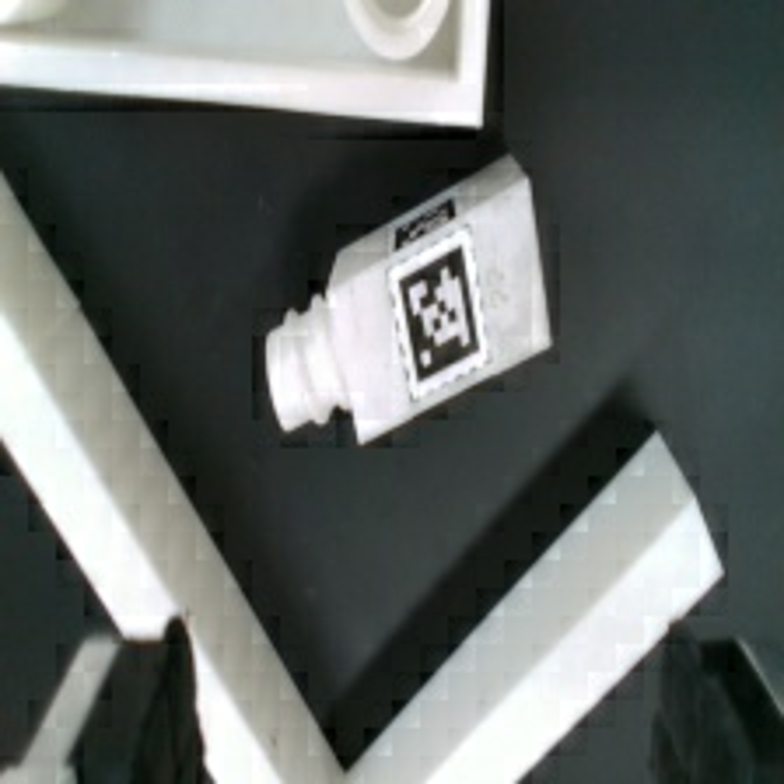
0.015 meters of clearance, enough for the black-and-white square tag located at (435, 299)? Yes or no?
no
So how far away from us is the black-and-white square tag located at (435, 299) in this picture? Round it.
That's 17 centimeters.
